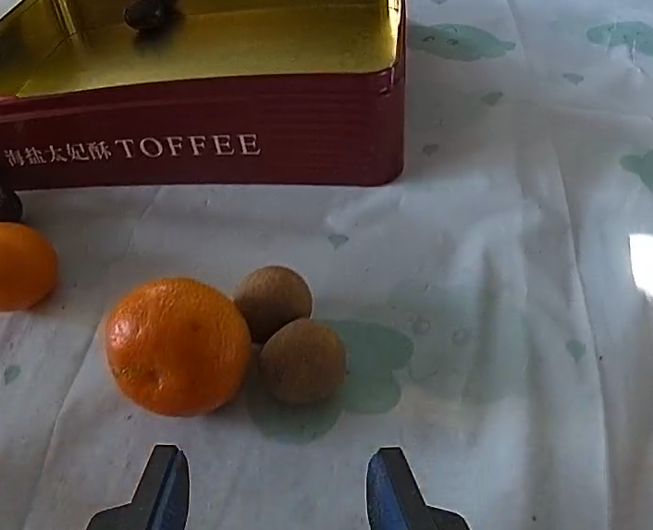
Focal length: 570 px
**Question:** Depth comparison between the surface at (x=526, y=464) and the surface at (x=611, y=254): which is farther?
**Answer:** surface at (x=611, y=254)

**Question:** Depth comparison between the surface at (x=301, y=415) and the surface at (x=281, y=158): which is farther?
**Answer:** surface at (x=281, y=158)

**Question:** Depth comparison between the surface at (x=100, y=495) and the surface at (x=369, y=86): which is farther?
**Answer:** surface at (x=369, y=86)

